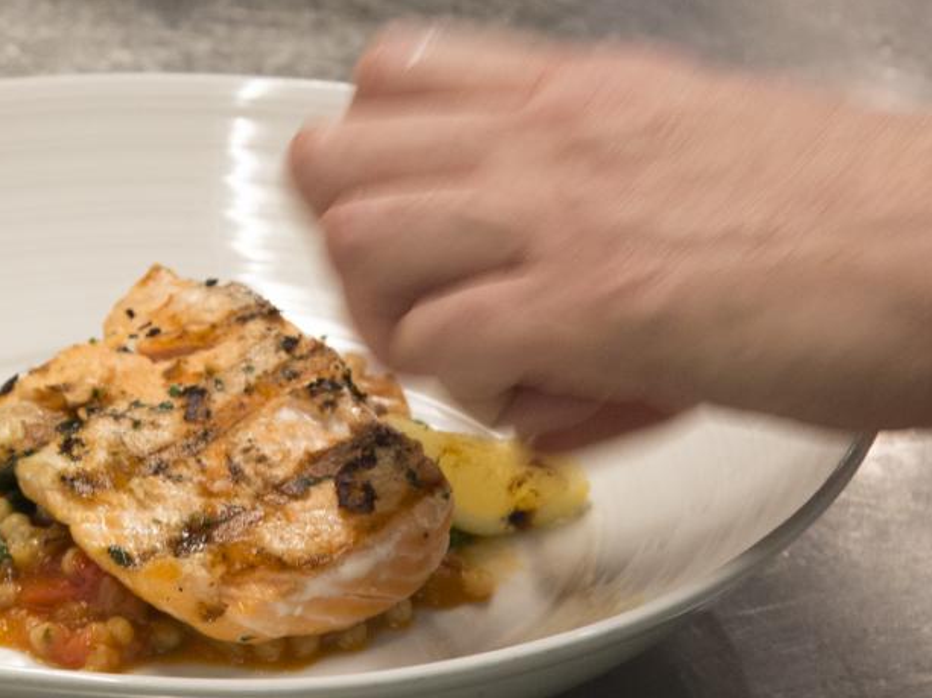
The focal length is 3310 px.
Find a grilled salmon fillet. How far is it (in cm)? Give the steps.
Position in the image: (224, 466)
Endpoints: (31, 371), (432, 567)
Apparent span = √((432 − 31)² + (567 − 371)²) = 446 px
Physical span ≈ 9.5 cm
Depth = focal length × physical span ÷ apparent span = 3310 × 9.5 ÷ 446 = 70.5 cm
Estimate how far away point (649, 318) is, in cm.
63.7
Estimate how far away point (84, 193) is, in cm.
81.6
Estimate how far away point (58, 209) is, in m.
0.811
